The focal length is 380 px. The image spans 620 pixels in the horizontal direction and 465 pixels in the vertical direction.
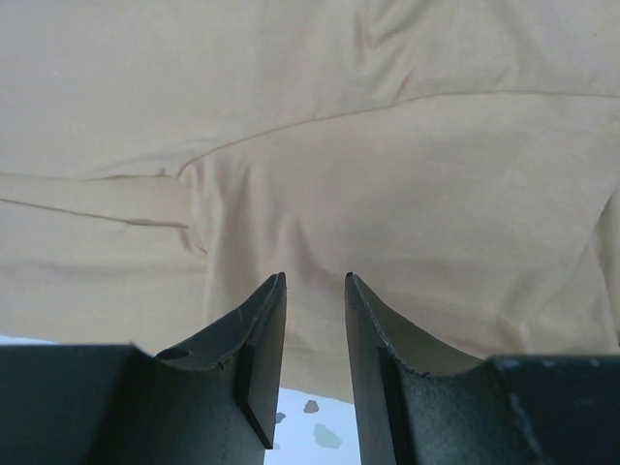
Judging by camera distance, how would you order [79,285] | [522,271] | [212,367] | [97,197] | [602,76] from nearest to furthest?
[212,367]
[602,76]
[522,271]
[97,197]
[79,285]

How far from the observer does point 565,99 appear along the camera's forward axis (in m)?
0.164

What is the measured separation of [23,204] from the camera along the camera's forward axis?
0.246 metres

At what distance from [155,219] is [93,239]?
49 millimetres

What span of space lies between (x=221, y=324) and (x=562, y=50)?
0.576ft

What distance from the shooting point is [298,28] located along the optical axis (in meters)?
0.181

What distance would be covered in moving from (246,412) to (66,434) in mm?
47

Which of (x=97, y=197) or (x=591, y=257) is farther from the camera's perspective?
(x=97, y=197)

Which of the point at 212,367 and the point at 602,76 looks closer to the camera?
the point at 212,367

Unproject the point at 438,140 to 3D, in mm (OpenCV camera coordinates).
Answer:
(57, -46, 180)

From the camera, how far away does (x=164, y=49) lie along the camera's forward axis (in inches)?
7.84

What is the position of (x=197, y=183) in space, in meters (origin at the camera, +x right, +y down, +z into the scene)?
(-0.068, -0.031, 0.214)

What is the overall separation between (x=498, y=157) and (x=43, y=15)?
0.254 meters

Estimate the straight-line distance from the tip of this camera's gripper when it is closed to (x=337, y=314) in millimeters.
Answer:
71

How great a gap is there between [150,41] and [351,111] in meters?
0.114

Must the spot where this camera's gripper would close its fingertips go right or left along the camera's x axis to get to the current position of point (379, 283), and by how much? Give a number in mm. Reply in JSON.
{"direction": "right", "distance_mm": 34}

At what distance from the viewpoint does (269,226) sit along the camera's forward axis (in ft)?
0.691

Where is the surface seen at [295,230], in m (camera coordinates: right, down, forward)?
(-0.012, -0.005, 0.207)

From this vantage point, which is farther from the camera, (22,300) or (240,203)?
(22,300)

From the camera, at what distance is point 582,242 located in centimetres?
17.7

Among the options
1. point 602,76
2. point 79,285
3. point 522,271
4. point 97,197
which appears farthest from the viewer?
point 79,285

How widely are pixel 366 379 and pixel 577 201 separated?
14.7 cm

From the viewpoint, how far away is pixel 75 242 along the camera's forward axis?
9.62 inches

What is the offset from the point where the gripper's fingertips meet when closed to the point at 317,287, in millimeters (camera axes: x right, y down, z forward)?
(1, 9, 64)

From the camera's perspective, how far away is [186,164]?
0.698 feet

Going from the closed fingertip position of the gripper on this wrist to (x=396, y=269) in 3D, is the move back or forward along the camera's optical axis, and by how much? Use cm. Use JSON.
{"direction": "forward", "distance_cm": 5.1}

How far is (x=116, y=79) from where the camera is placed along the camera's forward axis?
20.9cm
